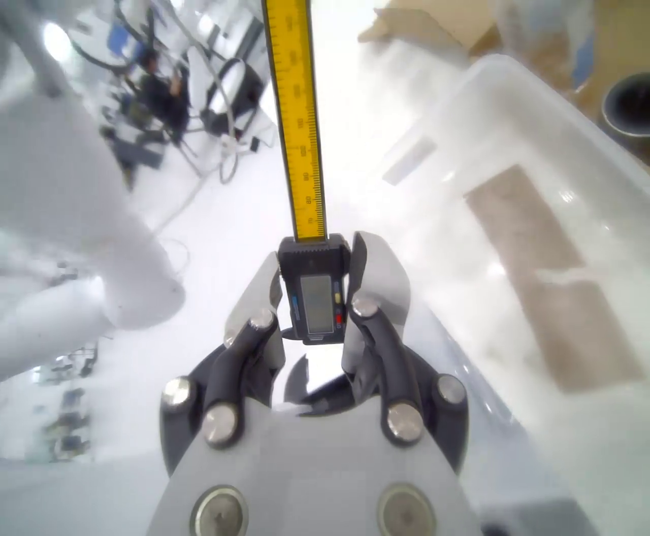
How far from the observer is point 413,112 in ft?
1.12

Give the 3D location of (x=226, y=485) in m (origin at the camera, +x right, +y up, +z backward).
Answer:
(-0.019, -0.047, -0.048)

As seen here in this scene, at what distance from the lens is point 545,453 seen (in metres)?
0.20

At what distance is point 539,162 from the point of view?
230 mm

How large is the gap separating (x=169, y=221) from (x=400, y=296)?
292.4cm

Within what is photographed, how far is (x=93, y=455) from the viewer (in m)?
1.57

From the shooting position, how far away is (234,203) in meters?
1.70

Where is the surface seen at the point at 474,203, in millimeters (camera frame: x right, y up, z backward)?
(172, 61, -270)

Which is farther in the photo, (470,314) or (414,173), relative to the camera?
(414,173)

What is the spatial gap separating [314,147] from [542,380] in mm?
280

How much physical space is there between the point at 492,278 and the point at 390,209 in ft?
0.51

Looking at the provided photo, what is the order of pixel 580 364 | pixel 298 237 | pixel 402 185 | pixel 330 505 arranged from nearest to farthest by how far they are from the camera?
pixel 330 505 < pixel 298 237 < pixel 580 364 < pixel 402 185

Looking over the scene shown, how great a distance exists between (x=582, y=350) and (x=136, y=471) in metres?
2.01

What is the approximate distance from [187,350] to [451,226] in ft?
5.57

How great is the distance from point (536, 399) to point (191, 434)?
0.29 metres

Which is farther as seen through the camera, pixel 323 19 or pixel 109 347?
pixel 109 347

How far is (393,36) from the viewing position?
37.5cm

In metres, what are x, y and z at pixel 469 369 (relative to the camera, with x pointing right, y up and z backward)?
(0.158, -0.119, -0.253)

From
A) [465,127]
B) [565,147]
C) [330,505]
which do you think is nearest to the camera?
[330,505]

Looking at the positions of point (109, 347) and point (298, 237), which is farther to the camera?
point (109, 347)

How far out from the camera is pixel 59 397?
2253 millimetres

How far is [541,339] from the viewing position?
0.21 metres

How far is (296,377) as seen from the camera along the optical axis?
0.98 meters
